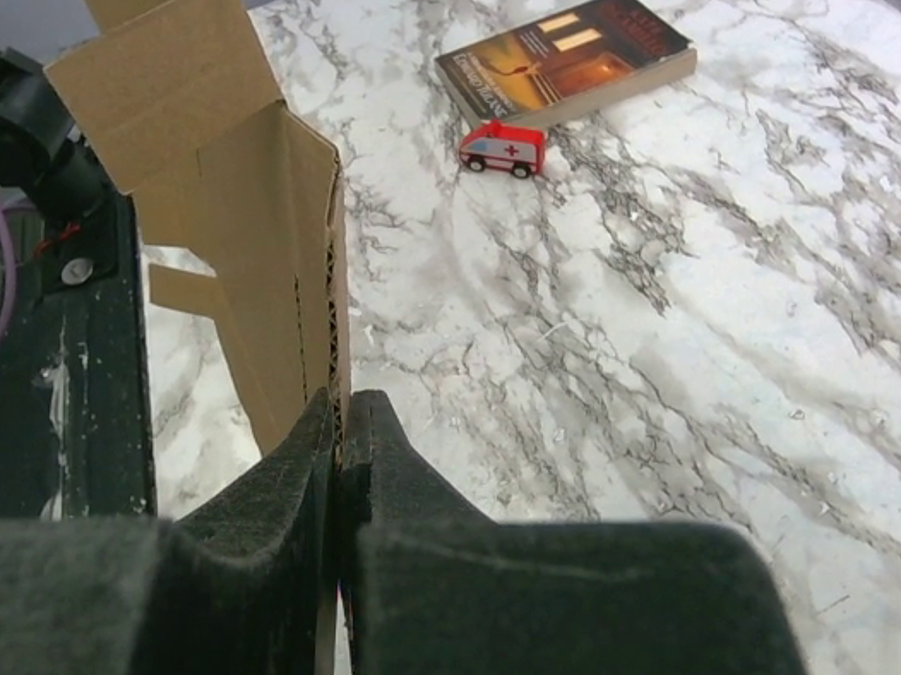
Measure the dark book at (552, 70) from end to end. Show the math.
Actual size ≈ 20.1 cm
Endpoints: (457, 105), (670, 27)
Apparent size = √((670 − 457)² + (105 − 27)²) = 227 px
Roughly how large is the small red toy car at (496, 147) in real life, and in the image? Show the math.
Actual size ≈ 6.7 cm
Endpoints: (462, 141), (543, 155)
Apparent size = √((543 − 462)² + (155 − 141)²) = 82 px
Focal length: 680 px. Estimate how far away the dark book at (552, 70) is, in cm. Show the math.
Depth = focal length × actual size / apparent size = 680 × 20.1 / 227 = 60.2 cm
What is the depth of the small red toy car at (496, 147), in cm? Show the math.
Depth = focal length × actual size / apparent size = 680 × 6.7 / 82 = 55.6 cm
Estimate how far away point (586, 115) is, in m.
0.585
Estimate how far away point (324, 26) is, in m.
0.735
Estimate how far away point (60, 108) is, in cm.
55.2
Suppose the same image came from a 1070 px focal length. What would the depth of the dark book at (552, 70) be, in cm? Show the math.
Depth = focal length × actual size / apparent size = 1070 × 20.1 / 227 = 94.7 cm
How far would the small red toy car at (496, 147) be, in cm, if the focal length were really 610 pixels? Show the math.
Depth = focal length × actual size / apparent size = 610 × 6.7 / 82 = 49.8 cm
